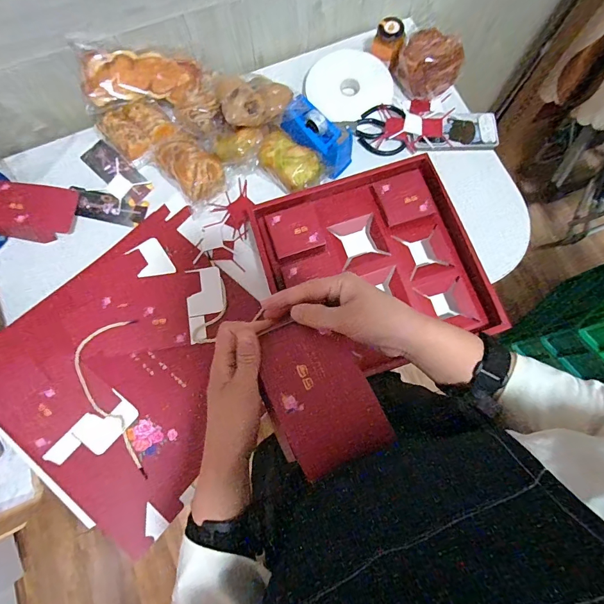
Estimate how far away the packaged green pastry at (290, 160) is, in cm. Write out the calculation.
Edges: (264, 137), (318, 184)
True span ≈ 12.9 cm
Apparent span = √((318 - 264)² + (184 - 137)²) = 72 px
Focal length ≈ 370 px
Distance = focal length · true span / apparent span = 370 · 12.9 / 72 = 66.3 cm
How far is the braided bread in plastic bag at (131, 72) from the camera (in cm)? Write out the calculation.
Edges: (80, 74), (200, 86)
True span ≈ 21.9 cm
Apparent span = √((200 - 80)² + (86 - 74)²) = 121 px
Distance = focal length · true span / apparent span = 370 · 21.9 / 121 = 67.0 cm
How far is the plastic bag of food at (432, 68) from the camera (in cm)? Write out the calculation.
Edges: (429, 27), (429, 100)
True span ≈ 14.0 cm
Apparent span = 100 - 27 = 73 px
Distance = focal length · true span / apparent span = 370 · 14.0 / 73 = 71.0 cm
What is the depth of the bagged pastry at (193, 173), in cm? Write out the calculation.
Edges: (164, 139), (217, 196)
True span ≈ 14.1 cm
Apparent span = √((217 - 164)² + (196 - 139)²) = 78 px
Distance = focal length · true span / apparent span = 370 · 14.1 / 78 = 66.9 cm
